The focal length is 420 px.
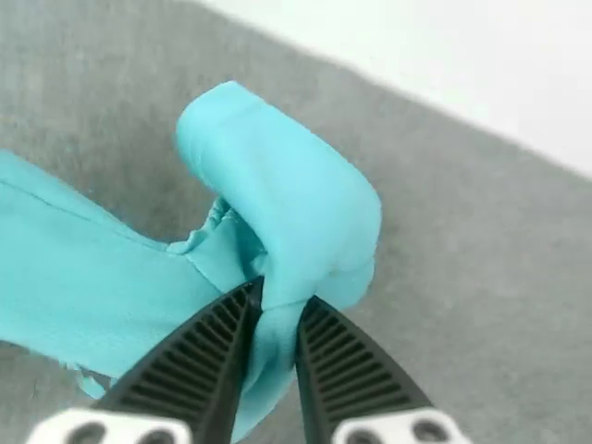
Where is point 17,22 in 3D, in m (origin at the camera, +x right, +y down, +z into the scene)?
(-0.237, -0.165, 0.339)

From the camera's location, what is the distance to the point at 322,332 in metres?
0.111

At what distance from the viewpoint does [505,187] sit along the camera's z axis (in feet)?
1.500

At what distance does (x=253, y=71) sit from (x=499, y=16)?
0.270 m

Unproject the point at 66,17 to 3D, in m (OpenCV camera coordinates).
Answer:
(-0.202, -0.174, 0.353)

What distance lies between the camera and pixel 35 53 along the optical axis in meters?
0.339

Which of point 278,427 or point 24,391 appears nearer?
point 24,391

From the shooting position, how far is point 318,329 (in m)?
0.112

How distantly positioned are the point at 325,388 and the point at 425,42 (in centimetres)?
42.1

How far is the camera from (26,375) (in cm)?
28.4

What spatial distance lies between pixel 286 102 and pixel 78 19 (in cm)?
19.0

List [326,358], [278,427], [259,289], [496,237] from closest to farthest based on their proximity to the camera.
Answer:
1. [326,358]
2. [259,289]
3. [278,427]
4. [496,237]

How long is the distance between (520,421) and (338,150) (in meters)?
0.309

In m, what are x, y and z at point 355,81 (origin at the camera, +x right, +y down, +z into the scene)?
(0.052, -0.145, 0.430)

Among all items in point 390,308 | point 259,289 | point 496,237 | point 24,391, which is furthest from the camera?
point 496,237

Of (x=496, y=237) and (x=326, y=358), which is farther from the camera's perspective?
(x=496, y=237)

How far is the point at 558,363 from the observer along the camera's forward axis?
42.3 centimetres

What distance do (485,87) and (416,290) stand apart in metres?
0.229

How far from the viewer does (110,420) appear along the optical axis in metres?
0.071

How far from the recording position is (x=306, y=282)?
0.130 meters

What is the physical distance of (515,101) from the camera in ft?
1.466

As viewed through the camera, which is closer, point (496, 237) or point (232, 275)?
point (232, 275)

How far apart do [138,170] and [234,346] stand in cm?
27.7
